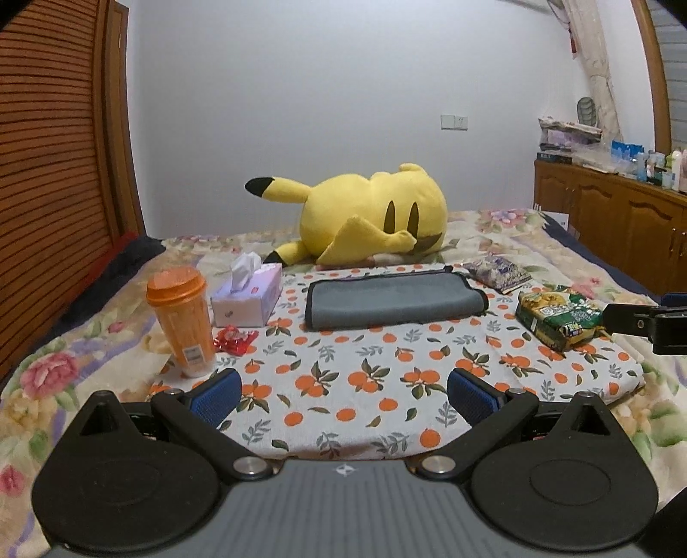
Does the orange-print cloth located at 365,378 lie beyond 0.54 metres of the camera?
No.
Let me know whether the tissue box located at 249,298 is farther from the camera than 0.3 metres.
Yes.
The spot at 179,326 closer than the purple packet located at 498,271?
Yes.
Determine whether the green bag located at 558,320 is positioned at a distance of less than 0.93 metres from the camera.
Yes.
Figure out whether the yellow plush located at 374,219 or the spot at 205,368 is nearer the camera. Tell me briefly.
The spot at 205,368, by the look of it.
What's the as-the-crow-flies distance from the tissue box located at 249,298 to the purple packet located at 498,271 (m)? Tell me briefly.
Close to 0.475 metres.
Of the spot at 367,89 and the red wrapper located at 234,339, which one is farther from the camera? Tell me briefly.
The spot at 367,89 lies farther out.
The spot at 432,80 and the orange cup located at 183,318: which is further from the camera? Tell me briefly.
The spot at 432,80 sits farther back.
